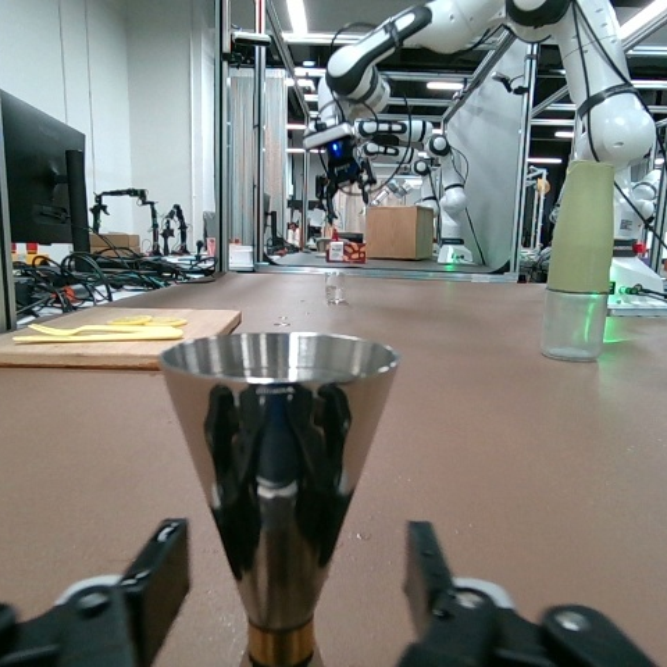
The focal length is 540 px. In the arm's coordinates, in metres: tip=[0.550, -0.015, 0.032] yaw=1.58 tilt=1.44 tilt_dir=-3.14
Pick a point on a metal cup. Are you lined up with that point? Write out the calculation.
Metal cup: at (278, 507)
Spot straight below the gripper: (297, 542)
Gap right in the image: about -0.001 m
Gap up in the image: about -0.047 m, after correcting for the viewing angle (in raw pixels, the point is above the landing spot)
Image right, in the arm's axes = (cos(yaw), sin(yaw)) = (cos(1.58), sin(1.58)) = (-0.009, 1.000)
Image up, in the arm's axes = (-sin(yaw), cos(yaw)) = (-1.000, -0.009)
Move = gap right * image right + gap up * image up = -0.001 * (-0.009, 1.000) + (-0.047) * (-1.000, -0.009) = (0.047, -0.001) m
New position = tip + move = (0.550, -0.015) + (0.047, -0.001) = (0.597, -0.016) m
Length of the move = sqrt(0.047^2 + (-0.001)^2) = 0.047 m
Lined up (within 0.02 m)? 0.047 >= 0.02, so no
